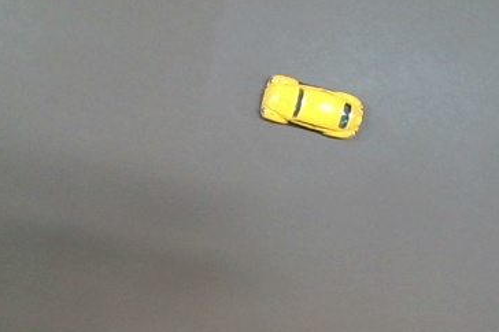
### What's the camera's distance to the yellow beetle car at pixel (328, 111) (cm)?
53.2

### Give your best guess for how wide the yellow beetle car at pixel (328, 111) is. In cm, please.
4.2

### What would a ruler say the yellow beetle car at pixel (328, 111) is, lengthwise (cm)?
10.5

